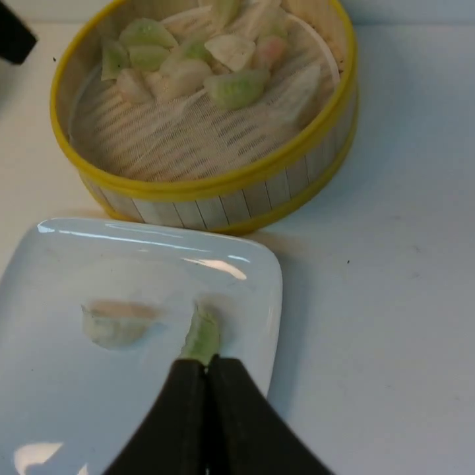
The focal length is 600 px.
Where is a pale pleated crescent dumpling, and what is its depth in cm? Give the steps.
Location: (236, 90)
Edge pixels: (209, 96), (266, 84)
Span in pixels = sqrt((266 - 209)^2 + (96 - 84)^2) = 58 px
Real span: about 5.0 cm
Depth = focal length * real span / span in pixels = 600 * 5.0 / 58 = 51.7 cm
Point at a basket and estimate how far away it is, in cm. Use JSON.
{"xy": [230, 202], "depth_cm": 45.8}
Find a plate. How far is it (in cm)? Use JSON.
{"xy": [49, 400], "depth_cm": 45.0}
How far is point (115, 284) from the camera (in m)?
0.49
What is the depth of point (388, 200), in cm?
47.4
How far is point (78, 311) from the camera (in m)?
0.48
